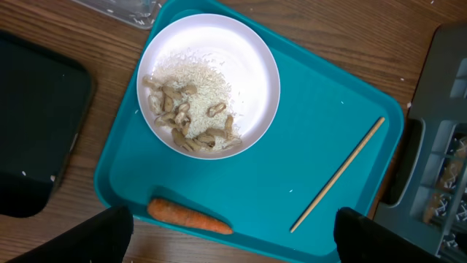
- right of the claw: the large white bowl at (211, 33)? (yes/no)
= No
- right of the claw: the carrot at (166, 211)? (yes/no)
= No
- Based on the wrist camera, what up or down move of the end effector aligns it with the large white bowl at (211, 33)? Answer in metres. Roughly is fine. Just the number. Use signs: + is down.
= -0.05
- Along the direction of approach, how far does the carrot at (166, 211) lie ahead of the tips? Answer in metres. Roughly is fine. Just the number.
= 0.16
- Robot, how far forward along the gripper's axis is the large white bowl at (211, 33) from your fingertips? Answer in metres. Roughly is fine. Just the number.
= 0.26
